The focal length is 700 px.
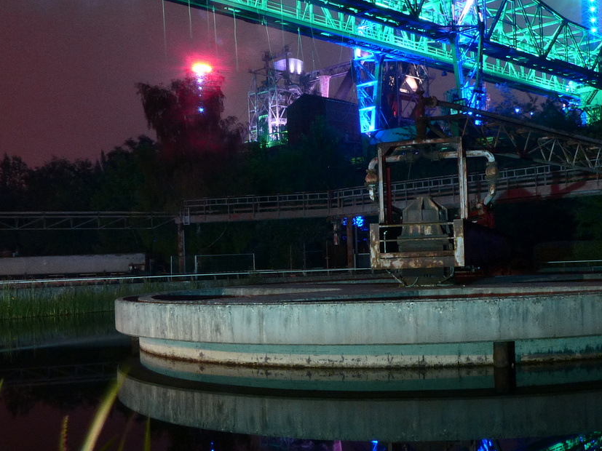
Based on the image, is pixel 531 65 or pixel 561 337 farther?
pixel 531 65

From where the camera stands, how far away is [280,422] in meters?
7.37

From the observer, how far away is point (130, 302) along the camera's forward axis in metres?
11.6

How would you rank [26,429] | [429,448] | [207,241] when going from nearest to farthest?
[429,448]
[26,429]
[207,241]

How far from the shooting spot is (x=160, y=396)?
29.7ft

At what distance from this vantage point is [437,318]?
868 cm

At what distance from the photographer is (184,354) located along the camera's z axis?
443 inches

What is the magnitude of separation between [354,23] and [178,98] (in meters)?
20.2

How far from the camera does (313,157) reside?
56009 mm

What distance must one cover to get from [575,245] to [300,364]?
2790cm

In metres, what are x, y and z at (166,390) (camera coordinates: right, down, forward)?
(-1.77, 2.19, 9.39)

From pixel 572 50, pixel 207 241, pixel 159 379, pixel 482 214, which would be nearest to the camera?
pixel 159 379

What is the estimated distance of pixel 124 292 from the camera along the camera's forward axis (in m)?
24.9

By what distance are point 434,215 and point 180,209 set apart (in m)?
32.5

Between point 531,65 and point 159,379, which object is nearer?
point 159,379

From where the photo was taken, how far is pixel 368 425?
697 centimetres

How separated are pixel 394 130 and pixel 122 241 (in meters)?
23.2

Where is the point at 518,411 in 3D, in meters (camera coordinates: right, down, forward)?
(2.27, 1.94, 7.09)

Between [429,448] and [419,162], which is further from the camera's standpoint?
[419,162]

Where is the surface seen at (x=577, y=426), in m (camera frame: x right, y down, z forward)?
(2.65, 1.93, 6.47)

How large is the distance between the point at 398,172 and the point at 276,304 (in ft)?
158

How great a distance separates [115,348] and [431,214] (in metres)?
7.33

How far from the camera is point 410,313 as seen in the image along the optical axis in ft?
28.6
